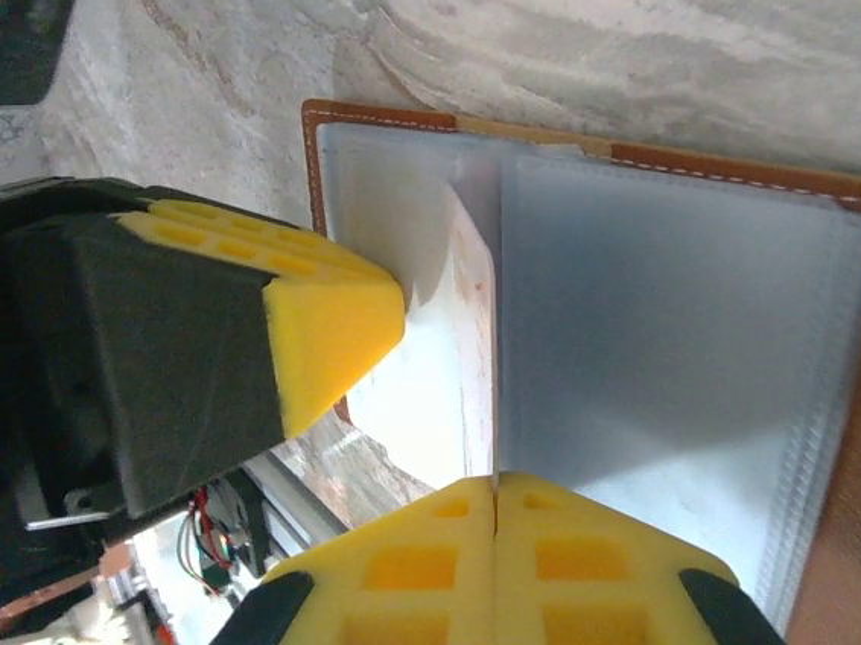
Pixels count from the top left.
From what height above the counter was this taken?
8.8 centimeters
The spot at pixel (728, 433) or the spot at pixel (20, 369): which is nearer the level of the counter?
the spot at pixel (728, 433)
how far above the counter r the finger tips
3.3 centimeters
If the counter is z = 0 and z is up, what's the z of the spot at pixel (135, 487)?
6.9 centimeters
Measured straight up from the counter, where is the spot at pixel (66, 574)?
7.4 centimeters
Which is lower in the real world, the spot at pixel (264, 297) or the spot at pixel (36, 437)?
the spot at pixel (264, 297)
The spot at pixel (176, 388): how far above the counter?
5.9 centimeters
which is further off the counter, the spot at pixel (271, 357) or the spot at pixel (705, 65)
the spot at pixel (271, 357)
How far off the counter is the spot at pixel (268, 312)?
4.2 centimeters
